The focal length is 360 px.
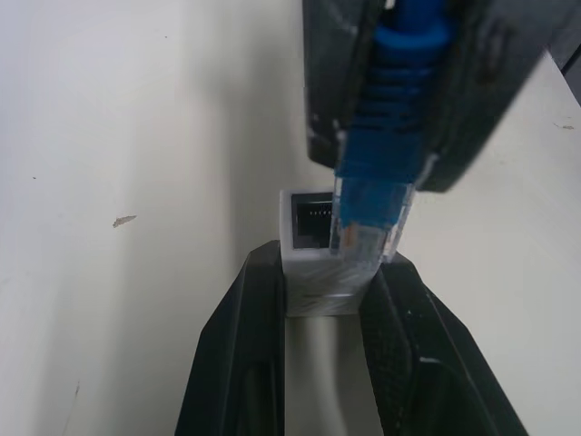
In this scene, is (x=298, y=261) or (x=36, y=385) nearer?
(x=298, y=261)

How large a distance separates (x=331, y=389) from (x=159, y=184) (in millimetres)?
84

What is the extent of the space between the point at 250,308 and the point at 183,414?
0.020 meters

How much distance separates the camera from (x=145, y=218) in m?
0.116

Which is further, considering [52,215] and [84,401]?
[52,215]

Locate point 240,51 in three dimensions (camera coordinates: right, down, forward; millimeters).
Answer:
(-23, -75, 159)

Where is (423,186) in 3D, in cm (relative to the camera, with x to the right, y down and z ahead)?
(1.9, -0.5, 5.2)

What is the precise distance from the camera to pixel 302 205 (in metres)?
0.076

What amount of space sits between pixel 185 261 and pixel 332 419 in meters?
0.059

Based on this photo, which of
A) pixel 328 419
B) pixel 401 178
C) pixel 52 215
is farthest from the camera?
pixel 52 215

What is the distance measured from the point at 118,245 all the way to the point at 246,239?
4.0cm

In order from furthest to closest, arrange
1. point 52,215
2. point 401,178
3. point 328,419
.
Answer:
point 52,215 → point 328,419 → point 401,178

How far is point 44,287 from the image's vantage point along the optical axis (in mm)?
104

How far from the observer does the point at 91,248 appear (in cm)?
11.0

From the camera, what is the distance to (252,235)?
0.112 metres

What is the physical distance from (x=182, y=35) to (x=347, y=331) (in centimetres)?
14.7

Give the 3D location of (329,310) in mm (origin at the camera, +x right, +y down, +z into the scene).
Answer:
(10, 23, 90)

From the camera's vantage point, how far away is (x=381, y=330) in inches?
2.73

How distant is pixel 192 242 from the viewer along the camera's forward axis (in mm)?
111

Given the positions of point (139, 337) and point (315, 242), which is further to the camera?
point (139, 337)

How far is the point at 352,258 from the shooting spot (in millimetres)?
68

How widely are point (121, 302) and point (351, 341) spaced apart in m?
0.065

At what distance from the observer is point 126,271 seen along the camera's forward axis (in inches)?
4.18
